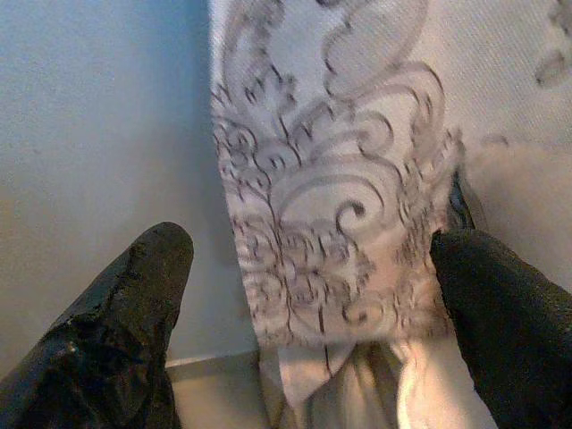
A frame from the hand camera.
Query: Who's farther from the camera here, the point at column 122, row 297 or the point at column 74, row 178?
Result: point at column 74, row 178
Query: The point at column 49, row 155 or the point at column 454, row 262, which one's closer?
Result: point at column 454, row 262
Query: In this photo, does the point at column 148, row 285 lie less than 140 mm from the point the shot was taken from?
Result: yep
